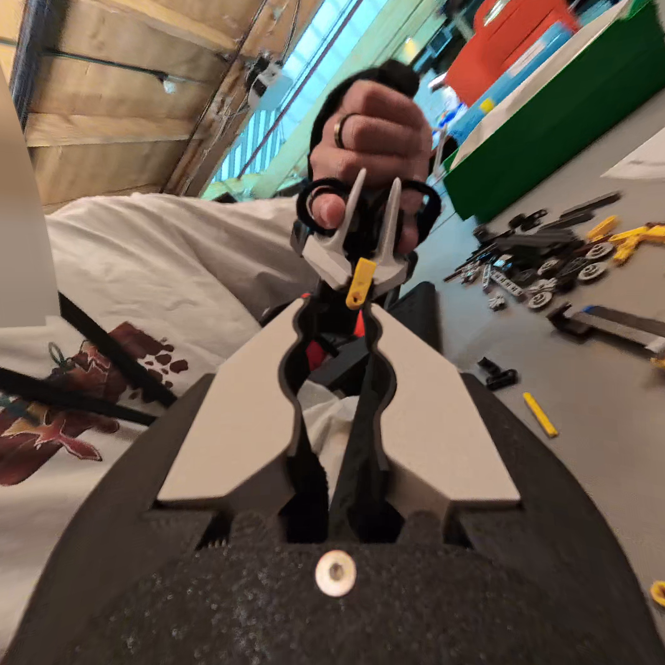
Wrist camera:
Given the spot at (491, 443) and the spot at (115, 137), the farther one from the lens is the spot at (115, 137).
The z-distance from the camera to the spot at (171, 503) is 63 millimetres.
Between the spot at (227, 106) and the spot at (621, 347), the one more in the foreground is the spot at (621, 347).
